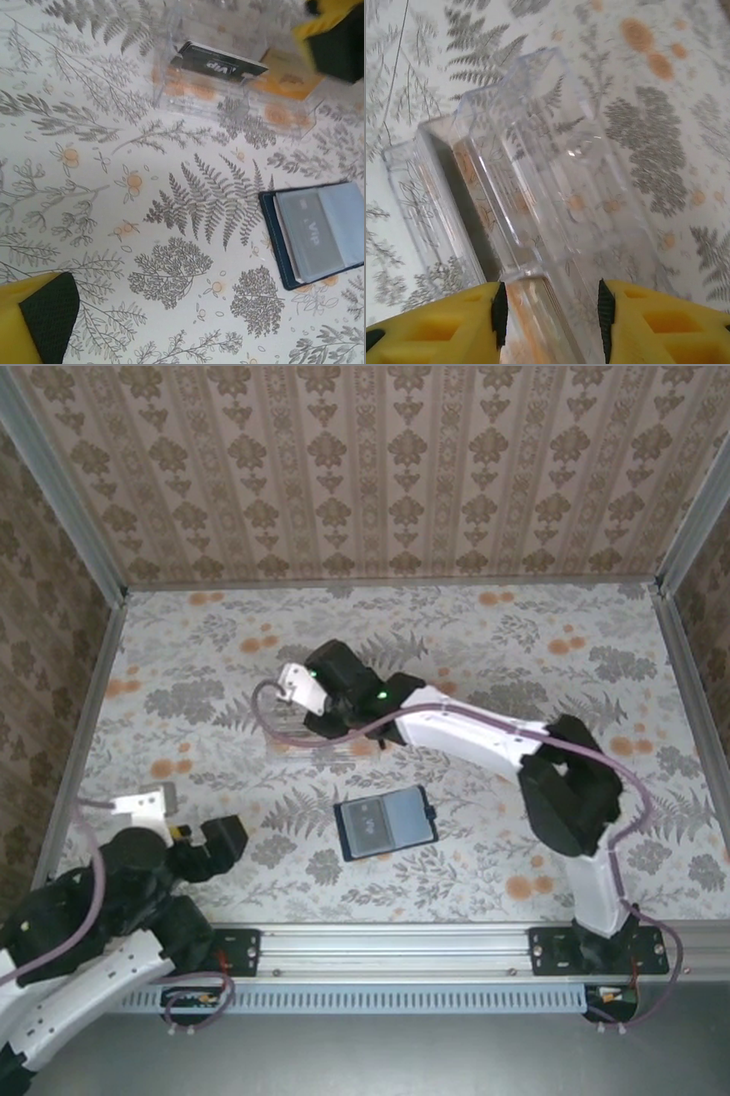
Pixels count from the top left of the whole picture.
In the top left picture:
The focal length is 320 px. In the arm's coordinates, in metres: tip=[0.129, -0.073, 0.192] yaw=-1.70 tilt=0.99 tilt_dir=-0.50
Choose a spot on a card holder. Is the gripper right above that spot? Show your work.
Card holder: pixel (324, 235)
Where the gripper would land: (111, 307)
Offset right in the image ~ 0.219 m
Offset up in the image ~ 0.076 m
Image right, in the arm's axes = (cos(yaw), sin(yaw)) = (cos(-1.70), sin(-1.70)) = (-0.129, -0.992)
Image up, in the arm's axes = (-sin(yaw), cos(yaw)) = (0.992, -0.129)
Move = offset right * image right + offset up * image up = 0.219 * (-0.129, -0.992) + 0.076 * (0.992, -0.129) = (0.047, -0.227) m
New position = tip + move = (0.129, -0.073) + (0.047, -0.227) = (0.176, -0.300) m
Distance to move = sqrt(0.047**2 + (-0.227)**2) = 0.232 m
Lined up (within 0.02 m)? 0.232 >= 0.02, so no
